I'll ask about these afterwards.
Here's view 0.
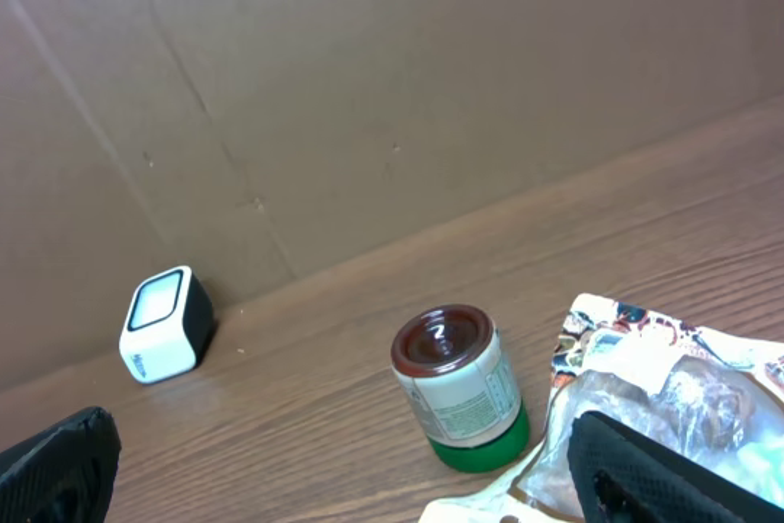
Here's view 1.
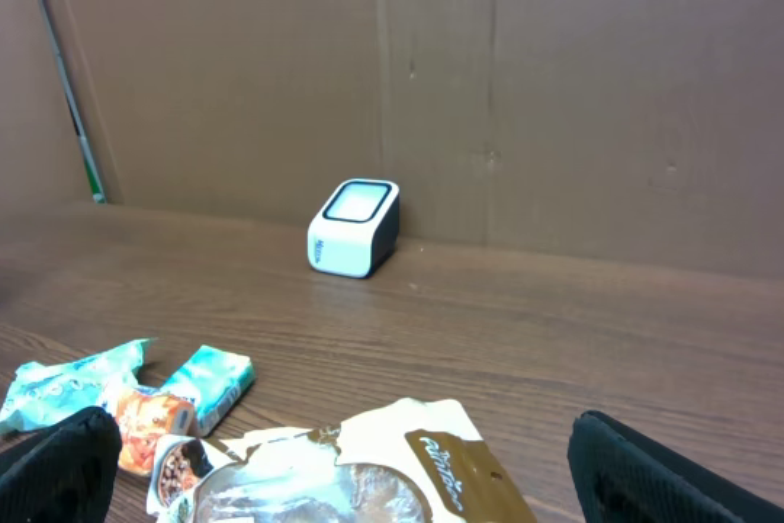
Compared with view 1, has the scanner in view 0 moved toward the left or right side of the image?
left
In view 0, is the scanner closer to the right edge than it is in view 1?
no
